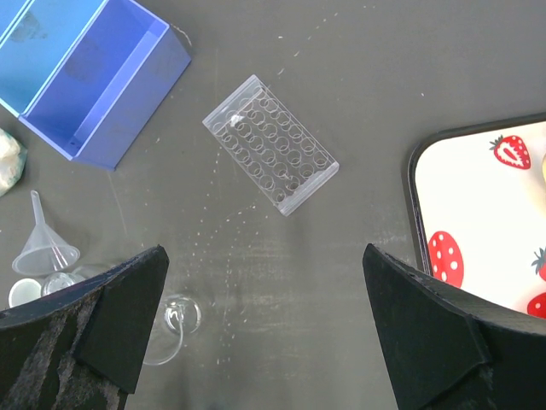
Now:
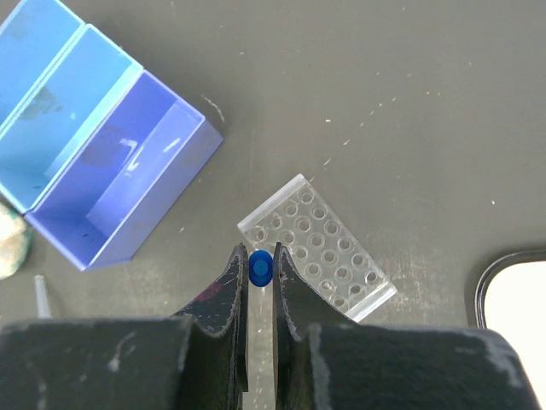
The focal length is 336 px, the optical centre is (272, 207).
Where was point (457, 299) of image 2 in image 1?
[395, 178]
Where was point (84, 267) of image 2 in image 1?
[70, 157]
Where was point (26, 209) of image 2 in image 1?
[19, 114]
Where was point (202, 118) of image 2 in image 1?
[167, 25]
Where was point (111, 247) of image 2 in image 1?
[94, 143]
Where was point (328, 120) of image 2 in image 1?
[280, 37]
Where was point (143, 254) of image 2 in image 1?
[125, 164]
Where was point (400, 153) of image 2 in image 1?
[342, 59]
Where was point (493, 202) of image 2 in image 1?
[422, 94]
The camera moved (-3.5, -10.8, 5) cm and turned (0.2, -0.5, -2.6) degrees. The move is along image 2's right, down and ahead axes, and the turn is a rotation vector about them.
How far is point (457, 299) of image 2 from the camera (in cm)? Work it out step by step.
Same point in image 1: (395, 178)
Lens distortion: small
With the camera's turn undone = (395, 178) rotated by (-0.2, 0.5, 2.6) degrees = (399, 185)
Shift in y = 185 - 299 = -114 px
Pixels from centre = 185 - 207 = -22 px
Depth = (focal length * move down - pixels from centre * move ahead) / shift = (336 * (-10.8) - (-22) * 5) / (-114) = (-3628.8 - (-110)) / (-114) = -3518.8 / (-114) = 30.9 cm
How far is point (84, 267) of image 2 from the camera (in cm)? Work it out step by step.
Same point in image 1: (70, 157)
Lens distortion: small
With the camera's turn undone = (70, 157) rotated by (-0.2, 0.5, 2.6) degrees = (77, 149)
Shift in y = 149 - 267 = -118 px
Pixels from centre = 149 - 207 = -58 px
Depth = (focal length * move down - pixels from centre * move ahead) / shift = (336 * (-10.8) - (-58) * 5) / (-118) = (-3628.8 - (-290)) / (-118) = -3338.8 / (-118) = 28.3 cm
